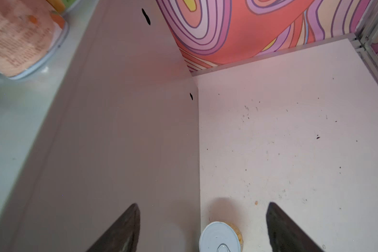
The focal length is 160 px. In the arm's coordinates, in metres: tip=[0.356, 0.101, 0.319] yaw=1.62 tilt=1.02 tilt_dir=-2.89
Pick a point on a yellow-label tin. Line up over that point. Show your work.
Yellow-label tin: pixel (220, 243)
Spot straight below the gripper: (241, 216)
Gap right in the picture ≈ -0.039 m
Gap up in the picture ≈ -0.039 m
Picture right, in the arm's axes = (cos(yaw), sin(yaw)) = (cos(1.62), sin(1.62)) = (-0.049, 0.999)
Picture up, in the arm's axes = (-sin(yaw), cos(yaw)) = (-0.999, -0.049)
Move = gap right · picture right + gap up · picture up = -0.039 · (-0.049, 0.999) + (-0.039) · (-0.999, -0.049) = (0.041, -0.037) m
Goal = tip + move = (0.356, 0.101) + (0.041, -0.037) = (0.397, 0.064) m
Length of the move = √(0.041² + (-0.037)²) = 0.055 m
Lined up before moving (within 0.02 m)? 0.055 ≥ 0.02, so no
